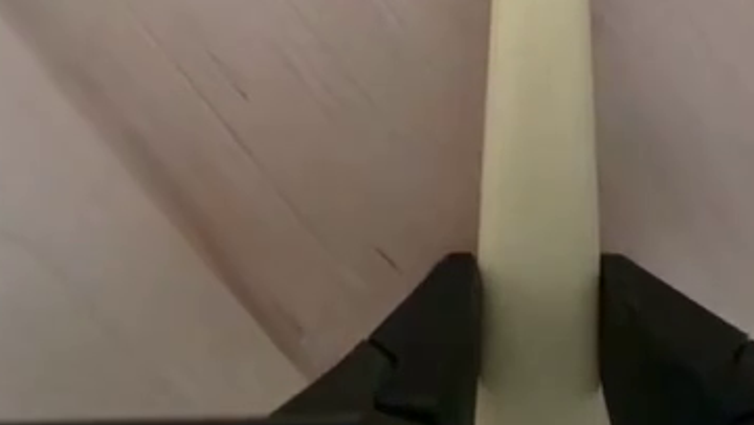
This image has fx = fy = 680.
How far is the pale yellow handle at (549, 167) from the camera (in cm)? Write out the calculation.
Actual size ≈ 1.6 cm
Edges: (484, 167), (593, 167)
Size in the image = 593 - 484 = 109 px
Depth = focal length × actual size / size in the image = 680 × 1.6 / 109 = 10.0 cm
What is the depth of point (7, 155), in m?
0.107
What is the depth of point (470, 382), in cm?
8.5
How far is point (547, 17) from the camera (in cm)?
9.5
